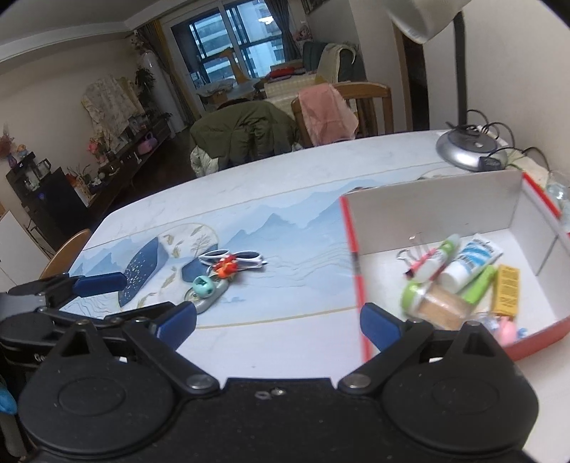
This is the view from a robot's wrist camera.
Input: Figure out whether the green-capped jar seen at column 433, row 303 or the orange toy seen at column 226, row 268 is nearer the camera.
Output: the green-capped jar
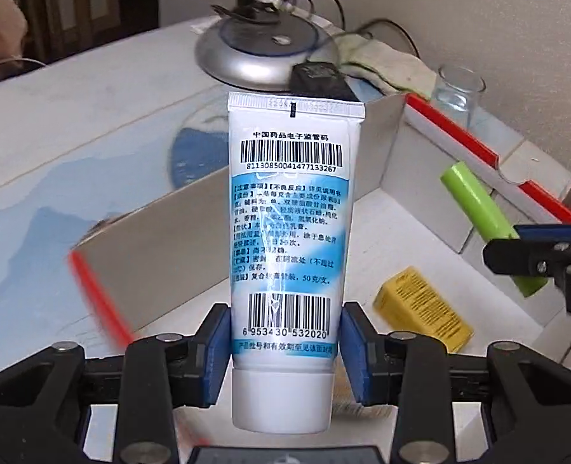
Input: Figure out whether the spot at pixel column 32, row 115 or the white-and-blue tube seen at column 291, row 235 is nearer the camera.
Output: the white-and-blue tube seen at column 291, row 235
